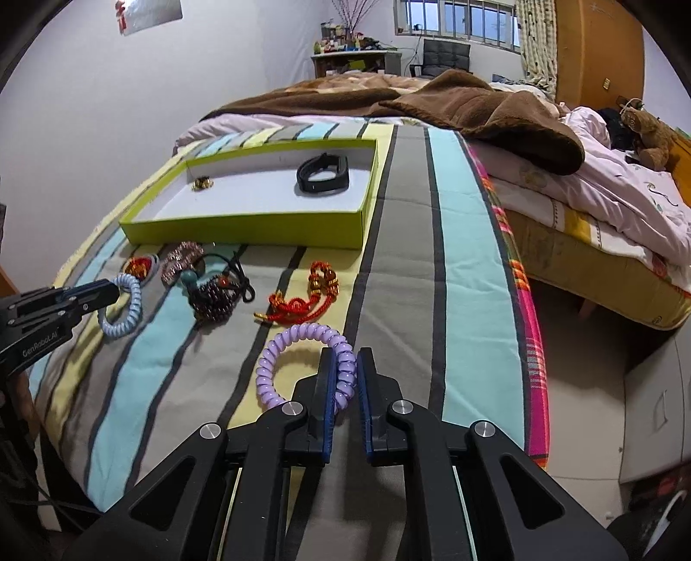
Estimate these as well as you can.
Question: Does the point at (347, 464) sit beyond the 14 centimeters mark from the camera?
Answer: no

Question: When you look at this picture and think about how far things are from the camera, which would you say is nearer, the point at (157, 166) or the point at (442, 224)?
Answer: the point at (442, 224)

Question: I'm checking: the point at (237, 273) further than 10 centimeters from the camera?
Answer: yes

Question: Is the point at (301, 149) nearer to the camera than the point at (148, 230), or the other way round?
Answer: the point at (148, 230)

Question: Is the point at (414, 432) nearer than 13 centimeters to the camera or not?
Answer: yes

